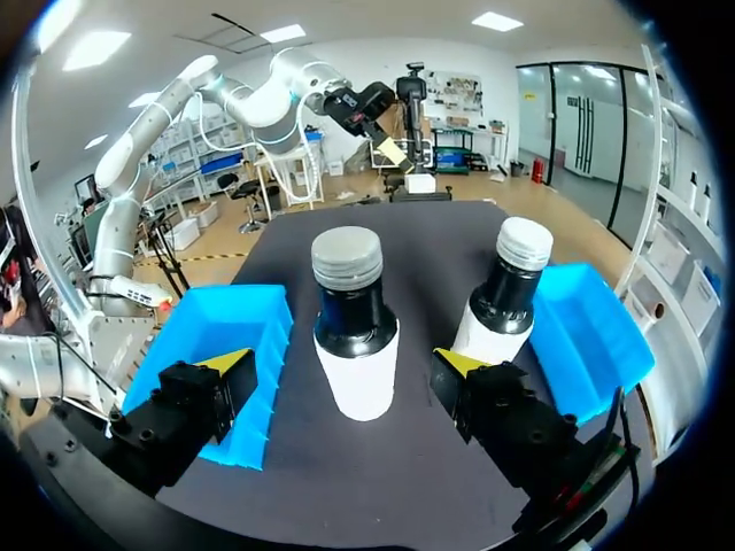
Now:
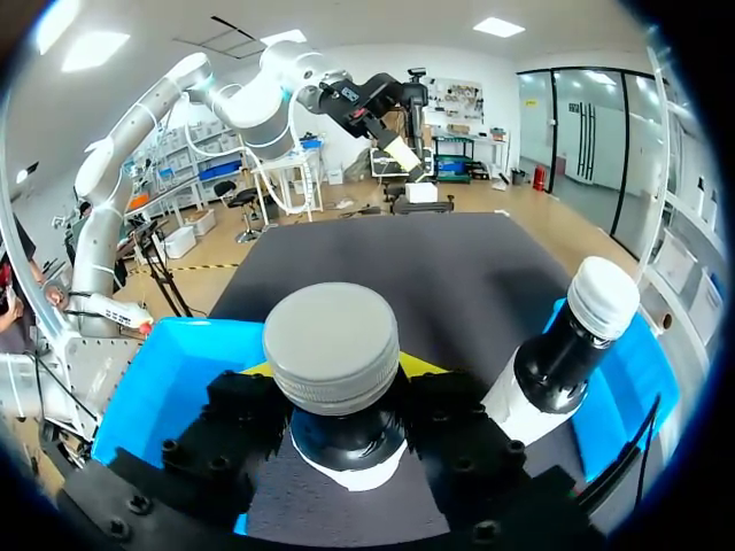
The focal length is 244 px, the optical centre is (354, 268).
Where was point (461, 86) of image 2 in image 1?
[460, 79]
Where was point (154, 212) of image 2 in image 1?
[156, 206]
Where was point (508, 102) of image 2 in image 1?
[507, 95]
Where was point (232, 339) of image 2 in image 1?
[254, 300]
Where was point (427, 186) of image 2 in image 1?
[426, 177]
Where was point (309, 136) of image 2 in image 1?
[310, 128]
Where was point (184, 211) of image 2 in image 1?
[187, 204]
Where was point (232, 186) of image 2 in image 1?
[234, 178]
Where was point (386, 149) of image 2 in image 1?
[379, 148]
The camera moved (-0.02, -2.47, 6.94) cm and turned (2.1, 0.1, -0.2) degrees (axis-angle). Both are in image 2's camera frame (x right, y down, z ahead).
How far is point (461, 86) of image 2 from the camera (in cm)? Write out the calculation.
Match in image 1: (460, 79)
Lens distortion: too large to triangulate
Depth ≈ 304.6 cm
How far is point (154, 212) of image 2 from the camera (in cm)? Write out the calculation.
Match in image 1: (156, 206)
Lens distortion: too large to triangulate
Depth ≈ 366.0 cm
